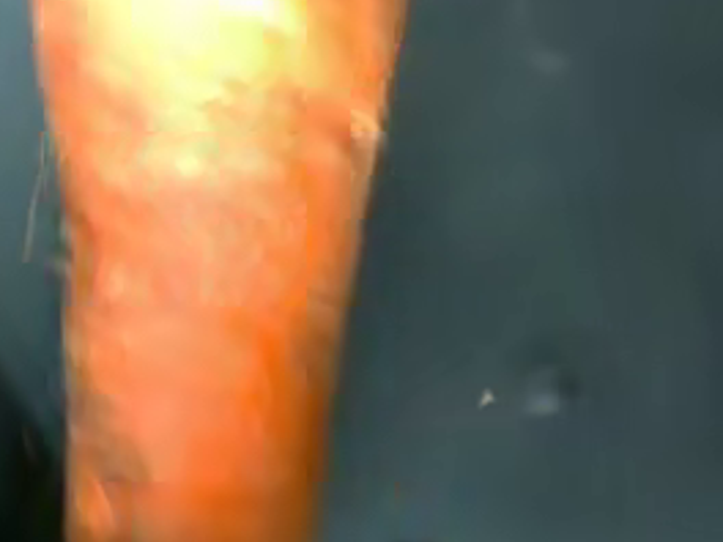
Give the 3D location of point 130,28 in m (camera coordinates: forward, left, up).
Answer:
(0.074, 0.020, 0.021)

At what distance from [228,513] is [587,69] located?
80 millimetres

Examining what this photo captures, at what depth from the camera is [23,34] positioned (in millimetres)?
105

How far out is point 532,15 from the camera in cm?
12.2

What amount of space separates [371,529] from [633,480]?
0.136 feet

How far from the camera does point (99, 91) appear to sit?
0.245 feet

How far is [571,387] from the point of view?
136 millimetres

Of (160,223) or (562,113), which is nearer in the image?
(160,223)

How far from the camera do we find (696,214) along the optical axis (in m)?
0.136

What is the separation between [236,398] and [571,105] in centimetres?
7.1

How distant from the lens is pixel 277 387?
8.0 centimetres

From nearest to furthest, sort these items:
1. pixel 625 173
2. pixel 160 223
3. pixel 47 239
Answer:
pixel 160 223
pixel 47 239
pixel 625 173

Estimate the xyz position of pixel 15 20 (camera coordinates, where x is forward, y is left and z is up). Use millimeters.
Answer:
(104, 43, 31)

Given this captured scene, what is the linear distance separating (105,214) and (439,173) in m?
0.058

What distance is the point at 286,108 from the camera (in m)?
0.077

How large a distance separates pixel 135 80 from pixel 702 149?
8.9 centimetres

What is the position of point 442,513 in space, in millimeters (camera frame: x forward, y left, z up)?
(135, -11, -36)

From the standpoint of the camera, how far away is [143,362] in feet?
0.253

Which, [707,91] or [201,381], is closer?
[201,381]

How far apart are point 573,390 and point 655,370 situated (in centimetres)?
1.3

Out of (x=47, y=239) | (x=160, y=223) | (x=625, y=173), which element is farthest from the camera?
(x=625, y=173)

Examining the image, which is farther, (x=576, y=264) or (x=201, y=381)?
(x=576, y=264)

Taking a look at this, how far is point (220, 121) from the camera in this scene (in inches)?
2.96
